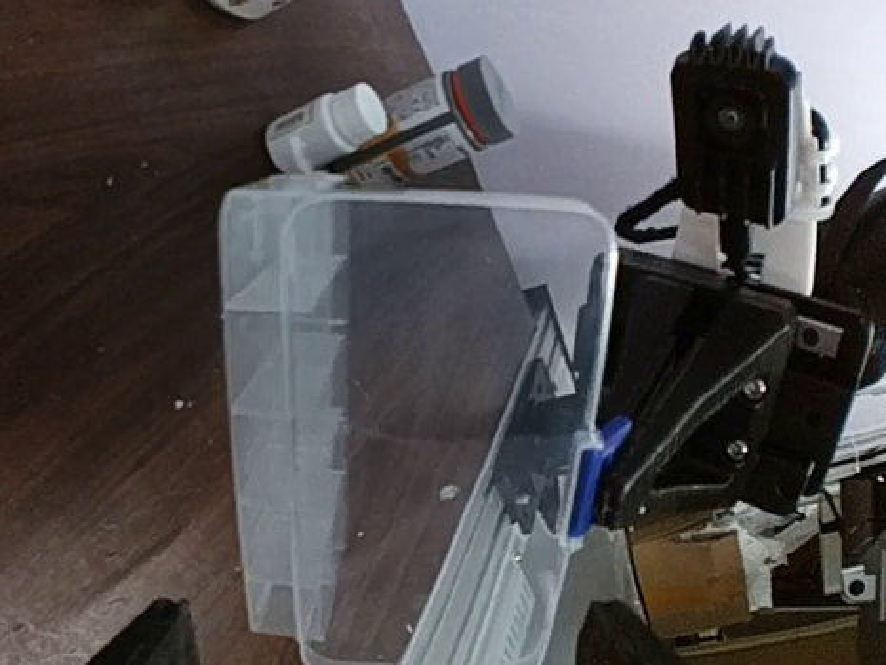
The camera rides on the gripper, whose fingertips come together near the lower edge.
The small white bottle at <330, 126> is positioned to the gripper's left.
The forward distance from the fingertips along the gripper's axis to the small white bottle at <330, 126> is 10.1 inches.
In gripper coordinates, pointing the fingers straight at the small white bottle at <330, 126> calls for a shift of 1.2 inches to the left and 1.6 inches up.
